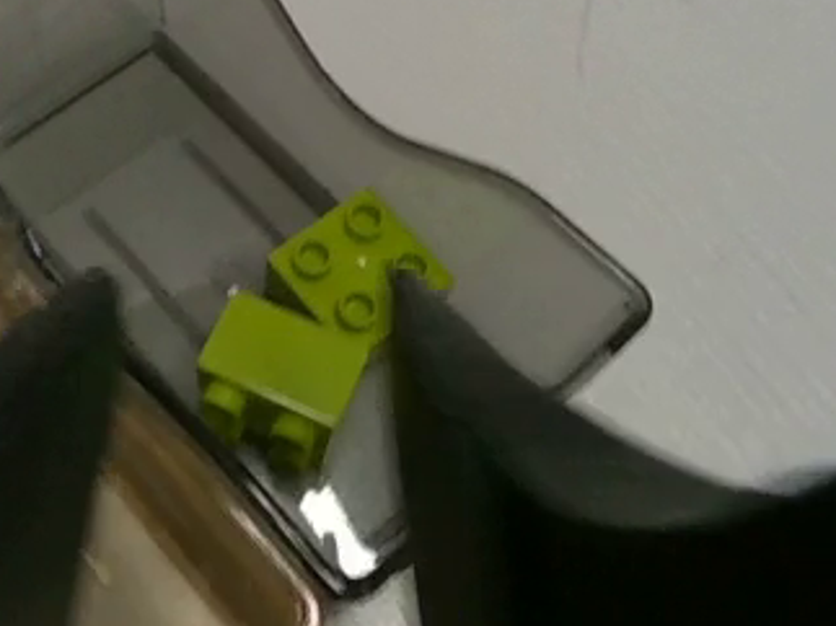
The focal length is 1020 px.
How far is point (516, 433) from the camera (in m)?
0.087
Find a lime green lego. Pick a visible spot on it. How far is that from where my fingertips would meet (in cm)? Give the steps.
Where the fingertips would meet: pixel (250, 294), depth: about 14.9 cm
Lime green lego: pixel (278, 373), depth: about 20.9 cm
Ahead = object depth - fingertip depth = 20.9 - 14.9 = 6.0 cm
Right of the fingertips: about 0.3 cm
Down from the fingertips: about 2.3 cm
Distance = sqrt(ahead^2 + right^2 + down^2) = sqrt(6.0^2 + 0.3^2 + 2.3^2) = 6.4 cm
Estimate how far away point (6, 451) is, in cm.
9.2
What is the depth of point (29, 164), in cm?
27.1
